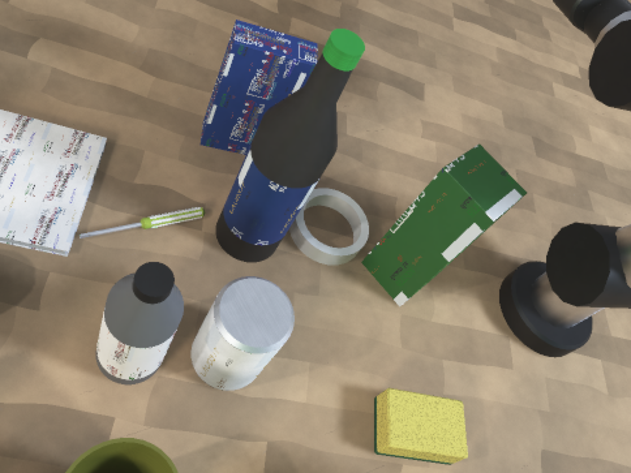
Guess how far the box seen at x=442, y=223 is from the lens. Report lengths in inches. 24.5 inches
Could you tell me how far apart the bottle seen at x=287, y=157 and the sponge seen at x=419, y=426 really are, in inches? 12.1 inches
How far is it from the box seen at x=442, y=223 over to pixel x=417, y=243, in inches? 1.9 inches
Distance, pixel x=380, y=42 to pixel x=385, y=447, in inches? 26.2 inches
Which sits in front relative to the camera, the sponge seen at x=419, y=426 or the bottle seen at x=287, y=157? The bottle
Distance of pixel x=580, y=138 from camera < 28 inches? No
